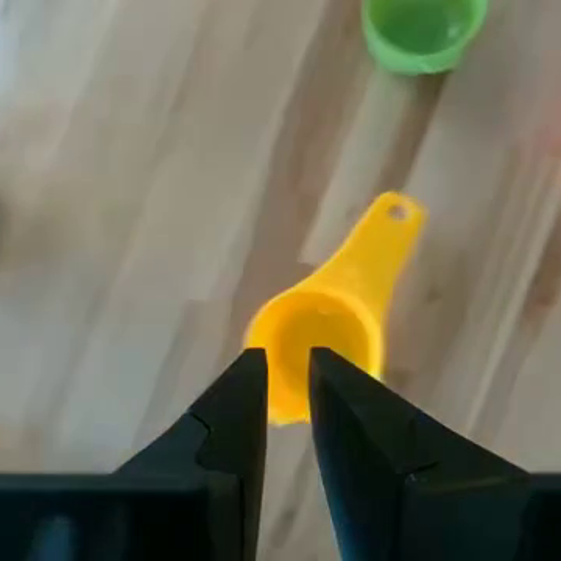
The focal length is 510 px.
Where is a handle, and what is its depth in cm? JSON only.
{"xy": [359, 273], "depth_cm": 27.3}
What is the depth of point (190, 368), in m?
0.32
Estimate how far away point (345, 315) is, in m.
0.28
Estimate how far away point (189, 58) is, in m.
0.33
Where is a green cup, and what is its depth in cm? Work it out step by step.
Pixel: (421, 31)
Opposite edges: (366, 37), (472, 37)
Span in the image = 472 - 366 = 106 px
Actual span ~ 5.8 cm
Depth = focal length * actual span / span in the image = 510 * 5.8 / 106 = 27.9 cm
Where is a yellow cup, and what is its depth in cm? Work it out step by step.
Pixel: (328, 312)
Opposite edges: (310, 276), (384, 355)
Span in the image = sqrt((384 - 310)**2 + (355 - 276)**2) = 108 px
Actual span ~ 5.7 cm
Depth = focal length * actual span / span in the image = 510 * 5.7 / 108 = 26.9 cm
